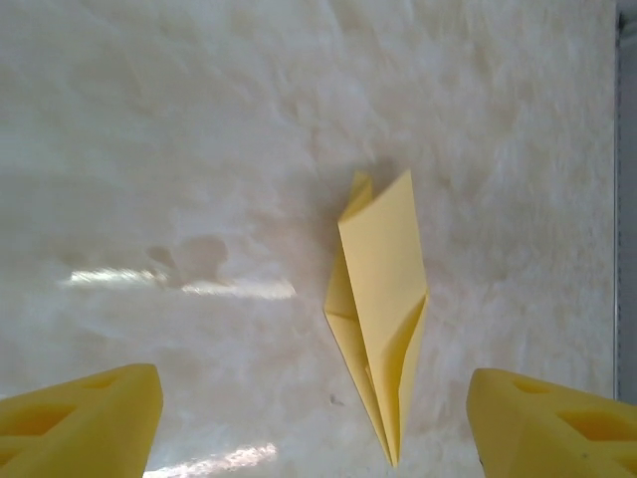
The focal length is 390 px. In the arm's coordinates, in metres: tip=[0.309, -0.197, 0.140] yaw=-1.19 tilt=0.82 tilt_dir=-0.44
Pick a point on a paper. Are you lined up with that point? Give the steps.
Paper: at (376, 289)
Spot straight below the gripper: (159, 325)
Error right in the picture ≈ 0.112 m
Error up in the picture ≈ 0.016 m
Picture right, in the arm's axes = (cos(yaw), sin(yaw)) = (cos(-1.19), sin(-1.19)) = (0.372, -0.928)
Picture up, in the arm's axes = (-sin(yaw), cos(yaw)) = (0.928, 0.372)
Move = error right × picture right + error up × picture up = 0.112 × (0.372, -0.928) + 0.016 × (0.928, 0.372) = (0.057, -0.098) m
Target = tip + move = (0.309, -0.197) + (0.057, -0.098) = (0.366, -0.295) m
Distance to move = √(0.057² + (-0.098)²) = 0.113 m
Lined up (within 0.02 m)? 0.113 ≥ 0.02, so no
